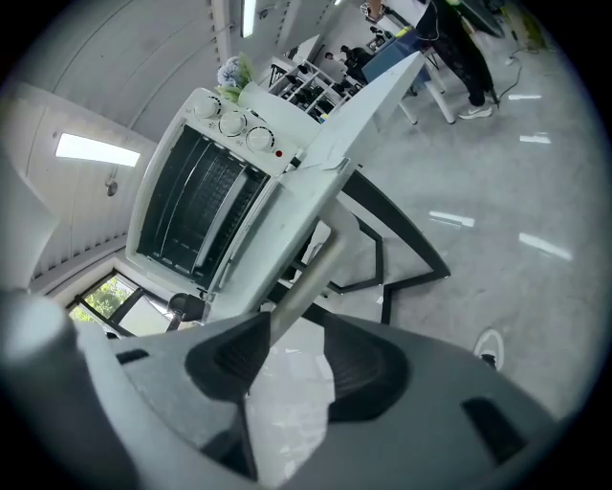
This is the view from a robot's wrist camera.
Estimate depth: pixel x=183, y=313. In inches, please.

~40.0 inches.

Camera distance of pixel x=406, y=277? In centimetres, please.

~65.2 centimetres.

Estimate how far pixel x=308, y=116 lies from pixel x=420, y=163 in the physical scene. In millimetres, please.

~1105 millimetres.

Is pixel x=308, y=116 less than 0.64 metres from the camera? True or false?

True.

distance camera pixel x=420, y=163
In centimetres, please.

~85.4 centimetres.

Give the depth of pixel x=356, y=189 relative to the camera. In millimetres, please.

~274 millimetres.

